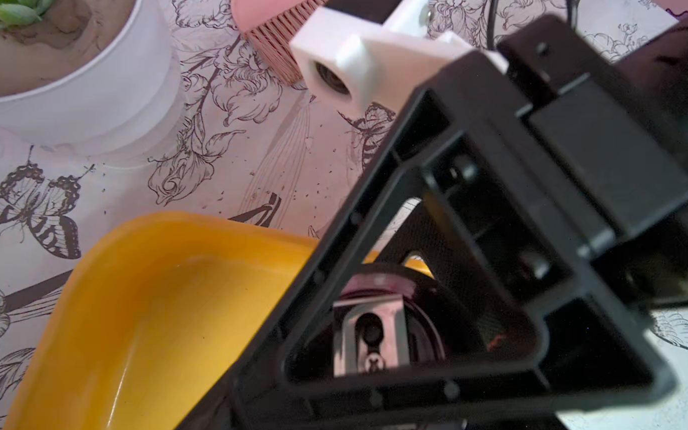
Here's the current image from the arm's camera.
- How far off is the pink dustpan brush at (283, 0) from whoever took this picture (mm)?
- approximately 308 mm
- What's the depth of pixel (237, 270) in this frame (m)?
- approximately 0.26 m
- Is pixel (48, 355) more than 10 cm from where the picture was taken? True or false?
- true
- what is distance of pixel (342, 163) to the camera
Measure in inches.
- approximately 11 in
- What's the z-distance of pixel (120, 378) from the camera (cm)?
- approximately 24 cm
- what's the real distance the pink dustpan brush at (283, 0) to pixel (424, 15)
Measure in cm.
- approximately 24 cm
